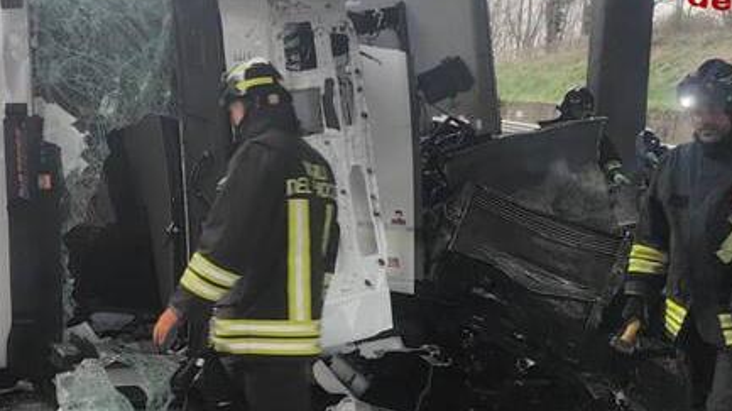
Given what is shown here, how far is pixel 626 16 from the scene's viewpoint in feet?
23.9

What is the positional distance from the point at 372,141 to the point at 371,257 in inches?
20.4

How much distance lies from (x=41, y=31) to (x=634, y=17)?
18.0 feet

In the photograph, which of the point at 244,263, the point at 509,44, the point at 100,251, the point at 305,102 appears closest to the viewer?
the point at 244,263

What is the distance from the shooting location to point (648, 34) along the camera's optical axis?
7.33 meters

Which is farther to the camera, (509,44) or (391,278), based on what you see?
(509,44)

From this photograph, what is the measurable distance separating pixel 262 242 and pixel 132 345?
151cm

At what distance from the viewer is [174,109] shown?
340 cm

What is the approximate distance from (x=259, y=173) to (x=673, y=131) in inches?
839

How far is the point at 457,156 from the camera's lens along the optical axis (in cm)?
408

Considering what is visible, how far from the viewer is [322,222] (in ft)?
8.57

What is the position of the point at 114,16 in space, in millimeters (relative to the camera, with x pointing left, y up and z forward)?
(1004, 754, 3367)

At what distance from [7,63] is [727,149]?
253 cm

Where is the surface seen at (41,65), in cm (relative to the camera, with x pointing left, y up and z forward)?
(123, 53, 321)

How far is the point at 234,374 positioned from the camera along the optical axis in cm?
265

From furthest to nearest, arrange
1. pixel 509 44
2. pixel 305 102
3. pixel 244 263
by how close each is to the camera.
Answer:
pixel 509 44 → pixel 305 102 → pixel 244 263

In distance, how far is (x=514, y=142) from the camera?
13.1 ft

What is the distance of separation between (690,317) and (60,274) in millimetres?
2324

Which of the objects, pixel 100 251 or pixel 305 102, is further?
pixel 100 251

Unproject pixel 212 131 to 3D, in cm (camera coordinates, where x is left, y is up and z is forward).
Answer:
(58, 28, 318)

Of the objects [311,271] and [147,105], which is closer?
[311,271]

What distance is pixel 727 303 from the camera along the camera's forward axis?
271 centimetres

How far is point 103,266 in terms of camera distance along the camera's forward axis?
401 centimetres
